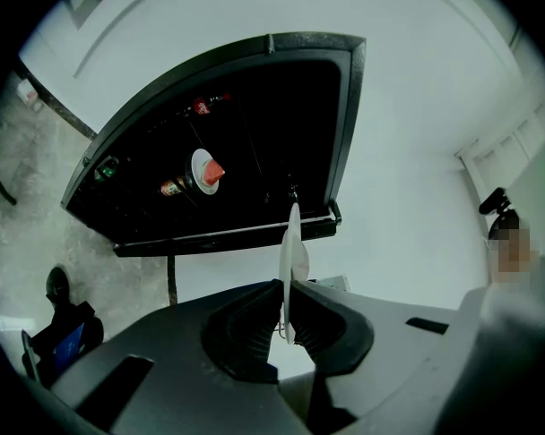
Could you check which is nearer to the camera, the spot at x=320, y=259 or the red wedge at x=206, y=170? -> The red wedge at x=206, y=170
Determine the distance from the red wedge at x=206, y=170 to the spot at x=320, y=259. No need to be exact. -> 66 cm
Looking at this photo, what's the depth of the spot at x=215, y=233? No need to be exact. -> 41 cm
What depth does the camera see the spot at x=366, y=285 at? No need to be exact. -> 60 cm
